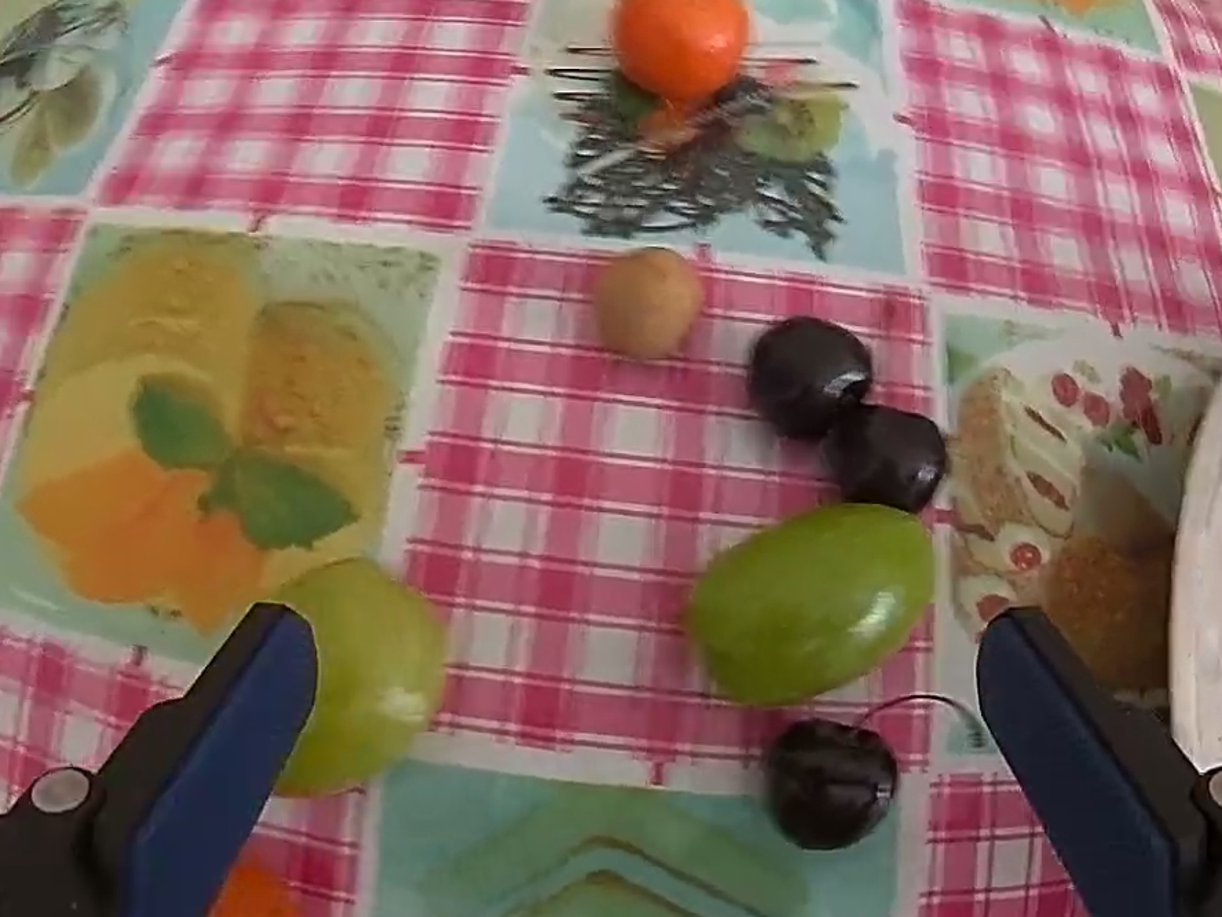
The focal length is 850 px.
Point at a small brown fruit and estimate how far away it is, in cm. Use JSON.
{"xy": [648, 293], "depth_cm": 18.9}
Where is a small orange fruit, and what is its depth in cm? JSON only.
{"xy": [680, 39], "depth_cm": 21.8}
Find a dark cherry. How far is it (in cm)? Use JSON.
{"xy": [833, 778], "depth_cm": 15.0}
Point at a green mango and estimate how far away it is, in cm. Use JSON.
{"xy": [818, 598], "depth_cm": 15.5}
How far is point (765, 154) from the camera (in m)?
0.24
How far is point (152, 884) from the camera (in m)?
0.06
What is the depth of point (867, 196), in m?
0.23
